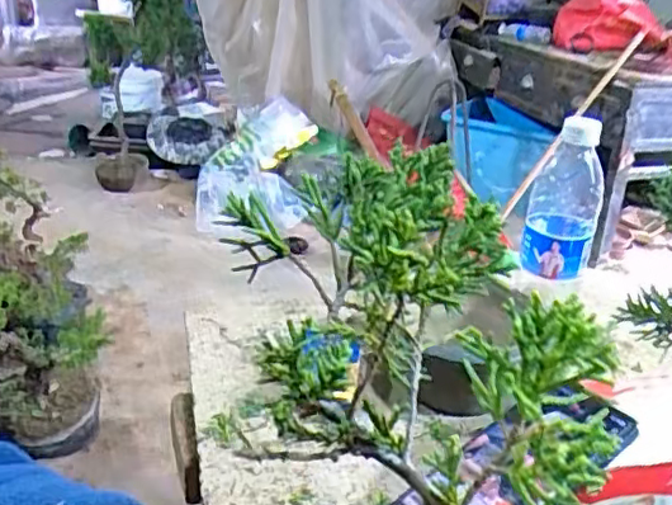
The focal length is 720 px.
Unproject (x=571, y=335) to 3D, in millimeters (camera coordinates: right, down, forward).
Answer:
(237, 84, 719)

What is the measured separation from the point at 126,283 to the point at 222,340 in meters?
1.631

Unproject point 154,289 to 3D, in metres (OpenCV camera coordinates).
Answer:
(-0.546, 0.112, 2.146)

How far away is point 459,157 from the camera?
2.543 metres

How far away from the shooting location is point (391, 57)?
94.78 inches

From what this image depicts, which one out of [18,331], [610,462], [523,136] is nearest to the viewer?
[610,462]

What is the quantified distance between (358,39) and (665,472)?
2066 mm

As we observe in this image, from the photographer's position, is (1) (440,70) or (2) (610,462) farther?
(1) (440,70)

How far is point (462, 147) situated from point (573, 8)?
0.566m

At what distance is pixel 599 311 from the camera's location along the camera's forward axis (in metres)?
0.701

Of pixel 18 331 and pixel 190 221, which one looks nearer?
pixel 18 331

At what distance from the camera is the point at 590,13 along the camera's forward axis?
2251 mm

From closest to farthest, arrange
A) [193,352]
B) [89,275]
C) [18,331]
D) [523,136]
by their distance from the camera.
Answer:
[193,352], [18,331], [89,275], [523,136]

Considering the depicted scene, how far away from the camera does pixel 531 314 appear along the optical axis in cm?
69.6

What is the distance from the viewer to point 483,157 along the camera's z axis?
2.533 m

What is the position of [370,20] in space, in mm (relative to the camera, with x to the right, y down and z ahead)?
(108, -714, 2207)

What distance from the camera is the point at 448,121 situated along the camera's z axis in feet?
8.196

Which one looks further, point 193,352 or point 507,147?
point 507,147

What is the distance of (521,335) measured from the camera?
71.2 cm

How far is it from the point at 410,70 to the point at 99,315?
1.428m

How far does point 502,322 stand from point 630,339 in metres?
0.136

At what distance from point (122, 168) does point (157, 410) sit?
1420 millimetres
